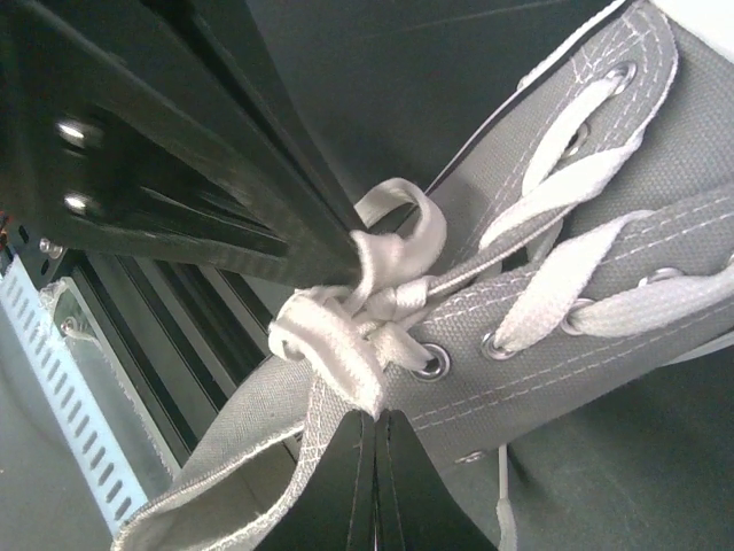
How far off is pixel <396, 217> from whoever took this picture in cm? No need to be exact.

16 cm

Is pixel <587, 93> nearer to the camera than pixel <88, 25>, or the other way round?

pixel <88, 25>

Now find how far pixel <587, 93> is from pixel <274, 208>. In cm, please. No need to be exact.

8 cm

Please verify whether the lens is less than 10 cm from pixel <383, 416>. True or false?

true

How much greater is the camera distance to pixel <367, 55> than to pixel <274, 208> in cm? No need to be exact.

8 cm

How far from the camera would you say pixel <622, 51> is in cm? No need to be exact.

10 cm

How far is pixel <396, 217> away from pixel <383, 416> in cm? No need to be exact.

9 cm

